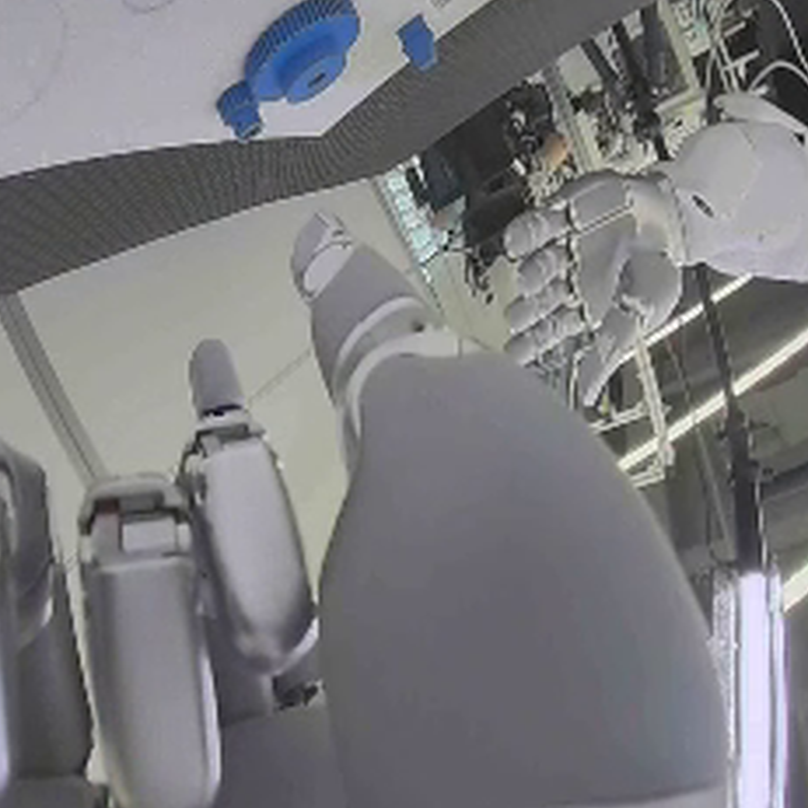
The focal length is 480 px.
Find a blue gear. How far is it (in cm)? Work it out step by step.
Position in the image: (302, 54)
Edge pixels: (257, 97), (351, 3)
Size in the image = sqrt((351 - 257)^2 + (97 - 3)^2) = 133 px
True size: about 5.7 cm
Distance = focal length * true size / size in the image = 480 * 5.7 / 133 = 20.6 cm
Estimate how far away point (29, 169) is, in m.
0.16
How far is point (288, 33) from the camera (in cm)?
18.4
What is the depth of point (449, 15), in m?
0.28
